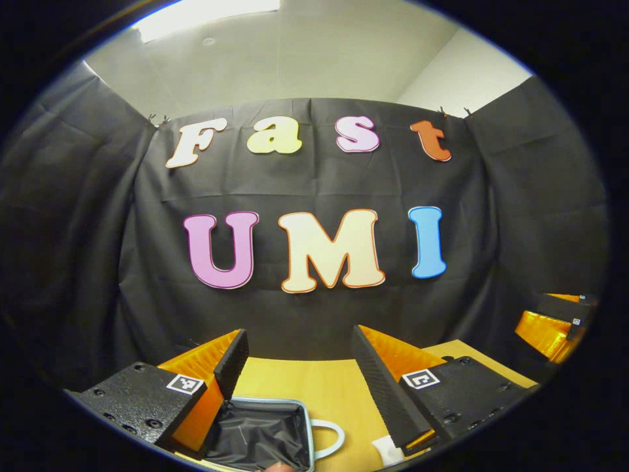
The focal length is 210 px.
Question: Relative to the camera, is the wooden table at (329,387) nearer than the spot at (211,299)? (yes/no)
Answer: yes

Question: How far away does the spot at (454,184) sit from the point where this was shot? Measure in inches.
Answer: 29.1 inches

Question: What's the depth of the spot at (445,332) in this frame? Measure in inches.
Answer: 26.0 inches

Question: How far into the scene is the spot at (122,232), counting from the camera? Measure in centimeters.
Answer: 64.4 centimeters

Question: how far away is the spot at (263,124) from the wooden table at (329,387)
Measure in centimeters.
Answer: 111.5 centimeters

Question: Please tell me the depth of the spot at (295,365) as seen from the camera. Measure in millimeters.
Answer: 609 millimeters

